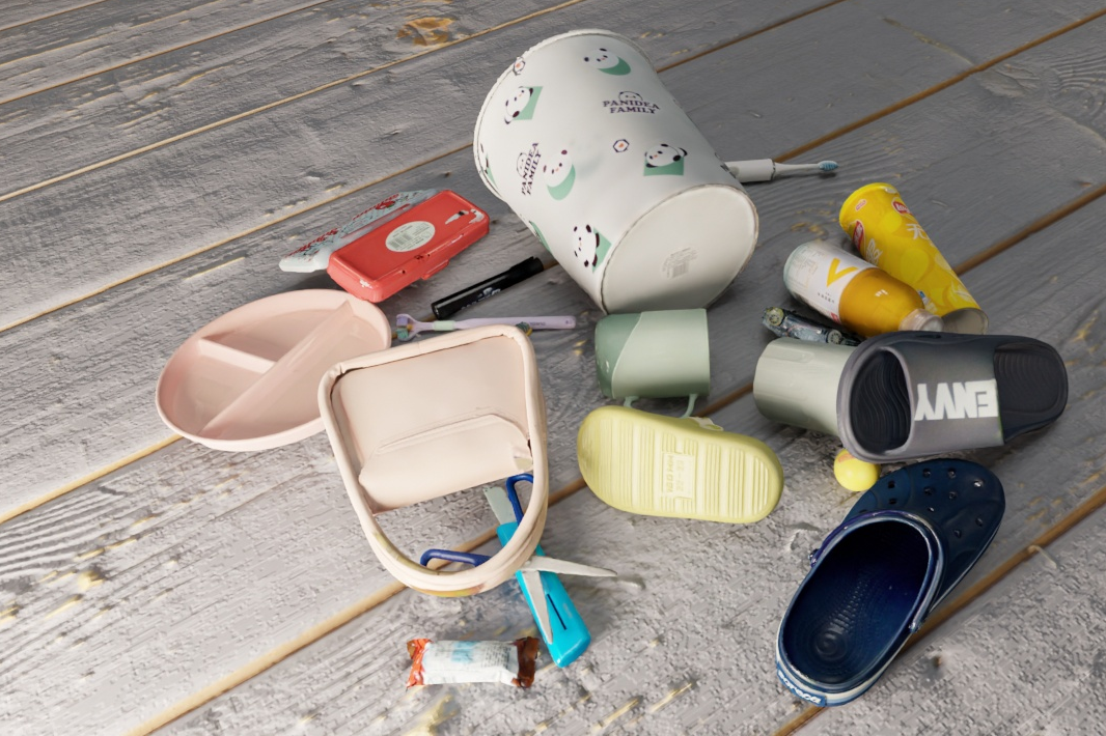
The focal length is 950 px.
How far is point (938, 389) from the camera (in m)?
0.766
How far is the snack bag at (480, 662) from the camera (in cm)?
73.3
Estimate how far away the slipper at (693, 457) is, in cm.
83.2
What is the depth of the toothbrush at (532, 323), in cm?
99.9
